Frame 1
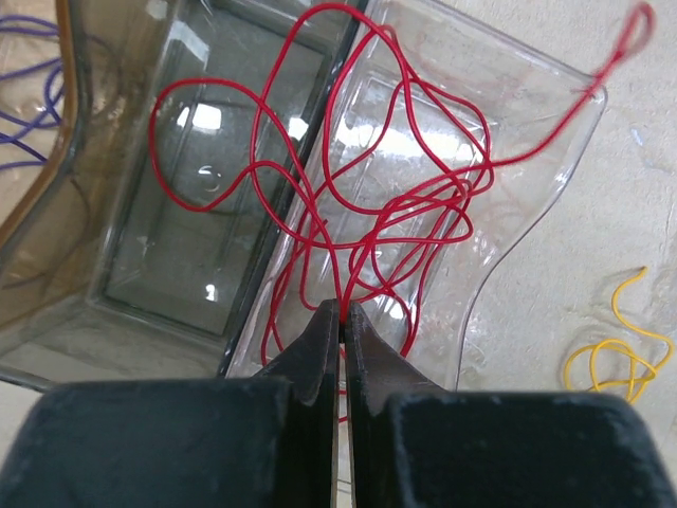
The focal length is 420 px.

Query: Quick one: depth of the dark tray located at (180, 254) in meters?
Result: 0.194 m.
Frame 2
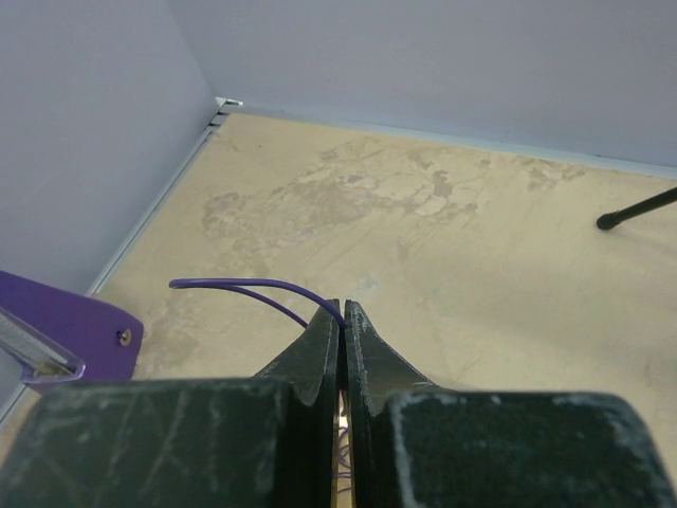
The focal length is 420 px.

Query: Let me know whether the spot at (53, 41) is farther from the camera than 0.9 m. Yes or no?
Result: No.
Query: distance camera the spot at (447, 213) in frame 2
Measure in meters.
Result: 0.542 m.
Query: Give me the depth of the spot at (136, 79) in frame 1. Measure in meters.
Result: 0.176 m.
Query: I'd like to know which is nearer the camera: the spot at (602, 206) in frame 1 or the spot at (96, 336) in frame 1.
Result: The spot at (96, 336) in frame 1.
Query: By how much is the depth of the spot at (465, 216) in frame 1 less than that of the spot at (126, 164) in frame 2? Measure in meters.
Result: 0.436 m.
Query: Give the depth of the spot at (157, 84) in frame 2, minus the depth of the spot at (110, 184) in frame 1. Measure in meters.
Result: 0.469 m.
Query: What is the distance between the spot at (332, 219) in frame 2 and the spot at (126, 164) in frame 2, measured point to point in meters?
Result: 0.338 m.
